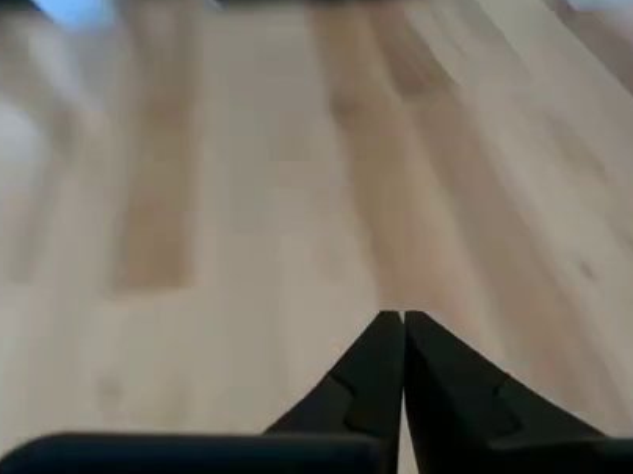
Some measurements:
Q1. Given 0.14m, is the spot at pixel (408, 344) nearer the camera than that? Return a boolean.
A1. true

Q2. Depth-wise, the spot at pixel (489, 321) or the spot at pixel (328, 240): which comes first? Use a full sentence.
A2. Checking the spot at pixel (489, 321) against the spot at pixel (328, 240), the one with less depth is the spot at pixel (489, 321).

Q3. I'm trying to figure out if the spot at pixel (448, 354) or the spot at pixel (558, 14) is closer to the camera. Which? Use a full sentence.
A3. Between the spot at pixel (448, 354) and the spot at pixel (558, 14), the one closer to the camera is the spot at pixel (448, 354).

